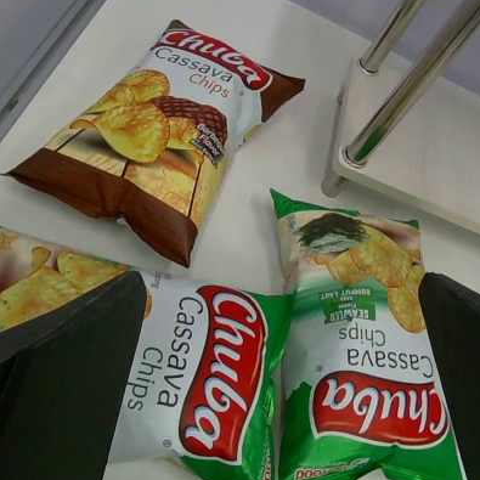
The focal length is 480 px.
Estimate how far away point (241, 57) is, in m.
0.496
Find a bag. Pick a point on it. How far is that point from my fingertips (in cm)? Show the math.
Where the fingertips would meet: at (286, 288), depth: about 14.9 cm
Bag: at (365, 404), depth: about 37.0 cm
Ahead = object depth - fingertip depth = 37.0 - 14.9 = 22.1 cm
Right of the fingertips: about 5.9 cm
Down from the fingertips: about 11.9 cm
Straight-line distance = sqrt(ahead^2 + right^2 + down^2) = sqrt(22.1^2 + 5.9^2 + 11.9^2) = 25.8 cm
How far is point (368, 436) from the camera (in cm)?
36.3
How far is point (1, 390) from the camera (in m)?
0.075
